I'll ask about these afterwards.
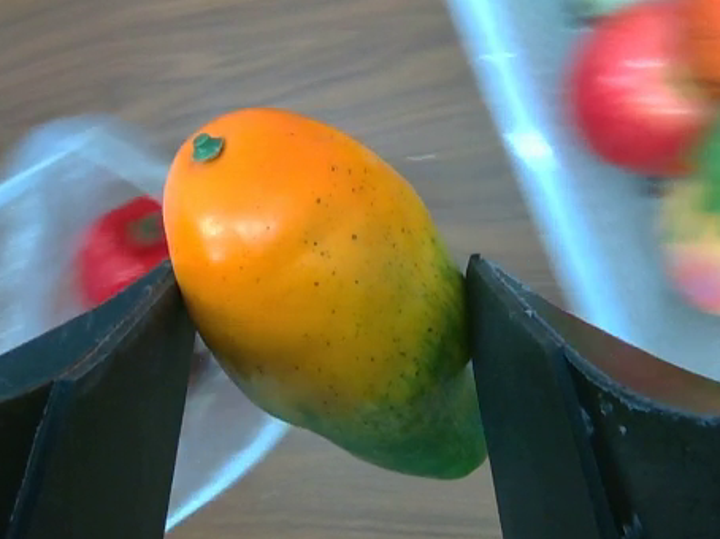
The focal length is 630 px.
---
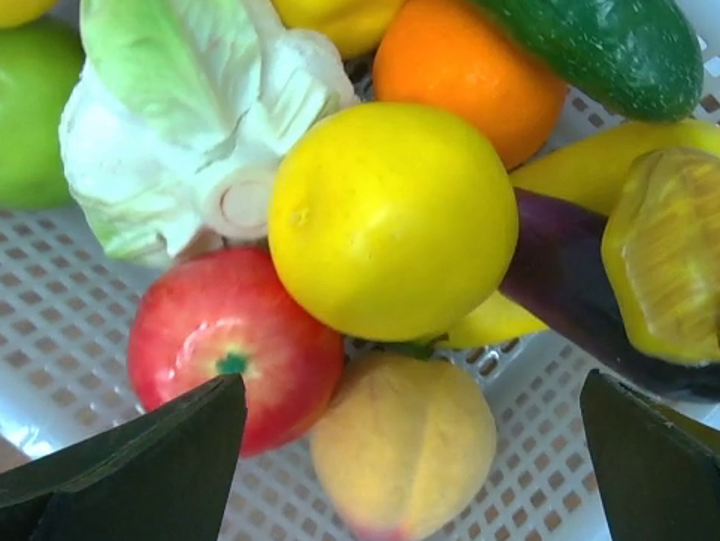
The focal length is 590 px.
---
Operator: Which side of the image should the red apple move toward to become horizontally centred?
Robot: right
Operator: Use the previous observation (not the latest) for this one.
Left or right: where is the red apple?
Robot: right
